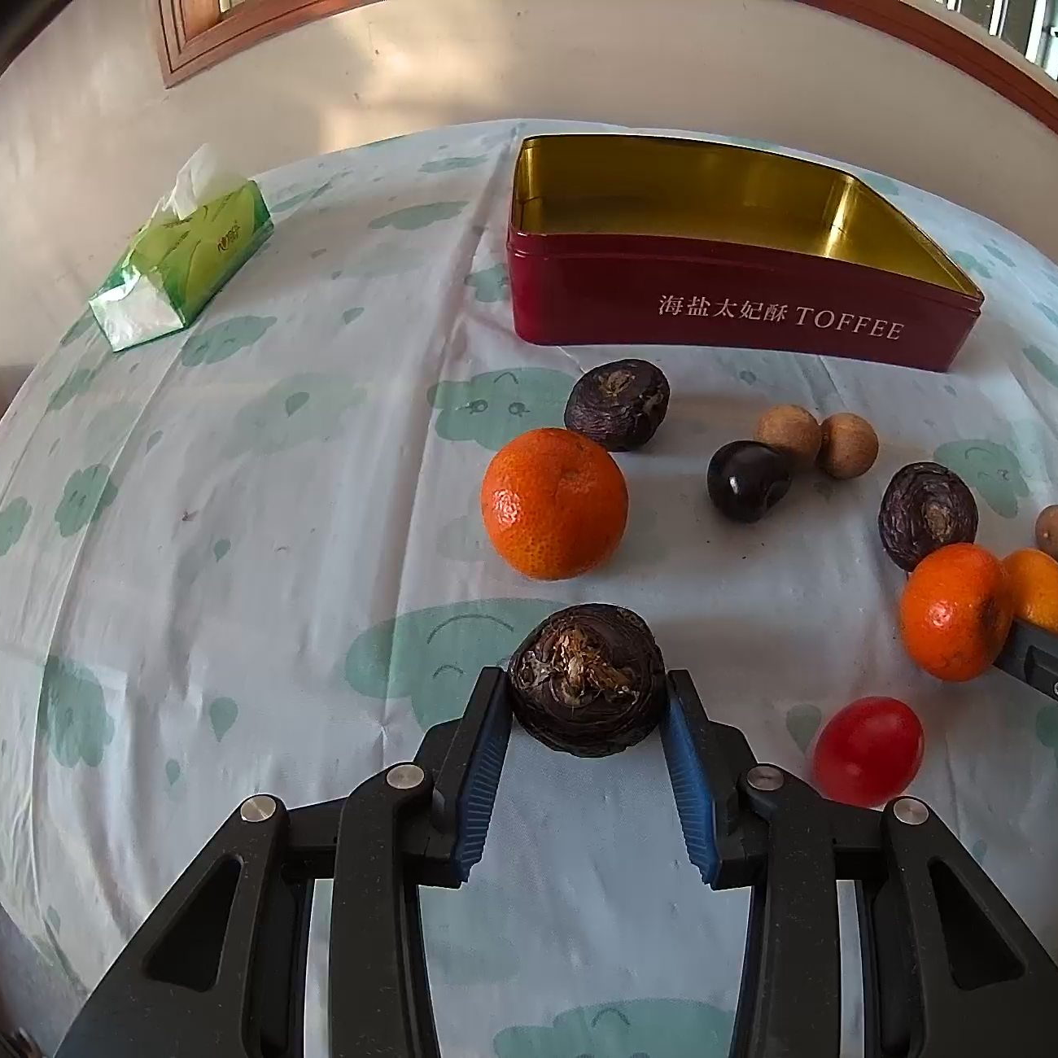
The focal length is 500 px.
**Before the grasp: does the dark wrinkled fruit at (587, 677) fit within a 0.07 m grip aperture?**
Yes

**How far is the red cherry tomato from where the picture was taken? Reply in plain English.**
Along the camera's viewing axis, the red cherry tomato is 0.099 m out.

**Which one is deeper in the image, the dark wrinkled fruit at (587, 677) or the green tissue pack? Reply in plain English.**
Given the green tissue pack and the dark wrinkled fruit at (587, 677), the farther one from the lens is the green tissue pack.

